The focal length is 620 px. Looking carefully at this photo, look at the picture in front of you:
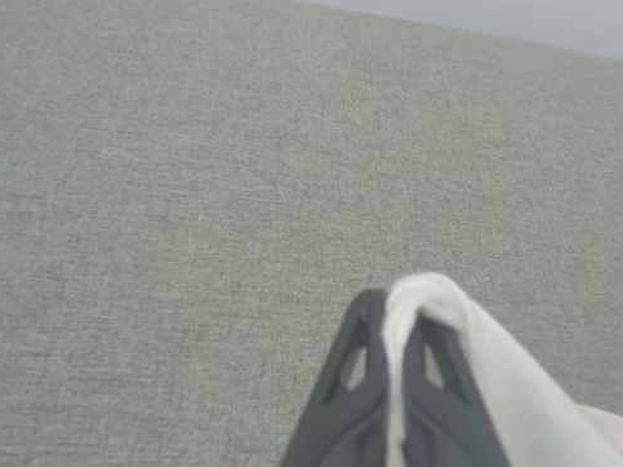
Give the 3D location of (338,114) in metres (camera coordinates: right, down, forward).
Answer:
(0.013, -0.056, 0.296)

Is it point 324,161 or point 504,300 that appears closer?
point 504,300

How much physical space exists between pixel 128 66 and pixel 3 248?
12.4 cm

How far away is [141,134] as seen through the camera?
0.878 feet

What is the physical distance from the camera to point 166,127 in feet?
0.896

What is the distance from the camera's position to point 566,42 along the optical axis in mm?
579

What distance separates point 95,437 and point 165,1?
0.286 m

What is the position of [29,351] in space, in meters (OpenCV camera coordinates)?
(-0.080, 0.034, 0.191)

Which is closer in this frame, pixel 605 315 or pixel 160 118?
pixel 605 315

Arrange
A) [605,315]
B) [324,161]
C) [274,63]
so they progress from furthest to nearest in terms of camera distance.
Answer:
[274,63] → [324,161] → [605,315]

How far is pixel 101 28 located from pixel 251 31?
77 mm

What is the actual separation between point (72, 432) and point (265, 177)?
11.9 centimetres

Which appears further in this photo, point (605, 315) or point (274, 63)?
point (274, 63)

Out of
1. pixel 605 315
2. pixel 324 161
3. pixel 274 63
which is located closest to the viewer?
pixel 605 315

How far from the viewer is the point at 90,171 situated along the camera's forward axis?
9.75 inches

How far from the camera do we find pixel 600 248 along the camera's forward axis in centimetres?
24.5

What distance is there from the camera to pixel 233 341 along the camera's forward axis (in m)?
0.198

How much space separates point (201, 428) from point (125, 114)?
5.97 inches

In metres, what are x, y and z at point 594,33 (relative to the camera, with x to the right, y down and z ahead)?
(0.273, -0.197, 0.572)

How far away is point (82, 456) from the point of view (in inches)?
6.72

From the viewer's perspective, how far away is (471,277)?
0.740 ft

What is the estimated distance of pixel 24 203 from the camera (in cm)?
23.3

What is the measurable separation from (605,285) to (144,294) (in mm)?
170
